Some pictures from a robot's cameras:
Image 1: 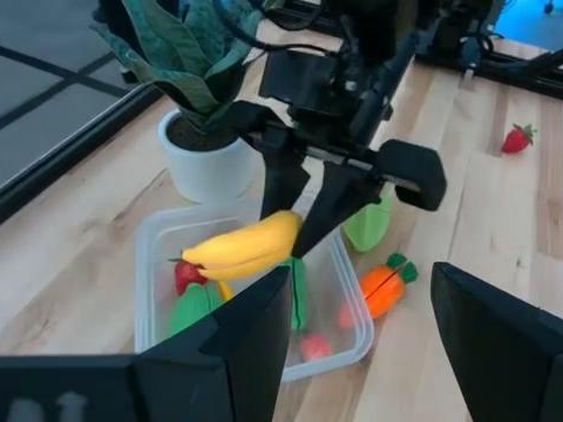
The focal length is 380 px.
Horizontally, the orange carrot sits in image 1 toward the right.
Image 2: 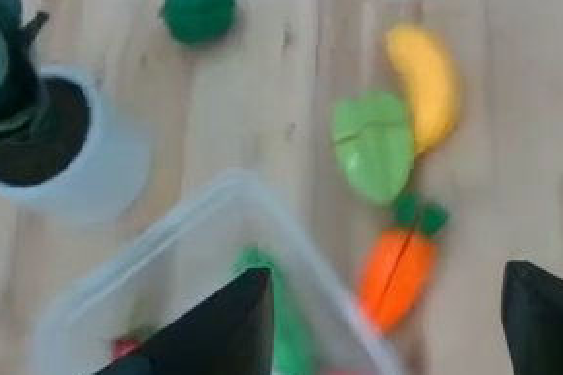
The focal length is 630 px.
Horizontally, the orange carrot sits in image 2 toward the right.
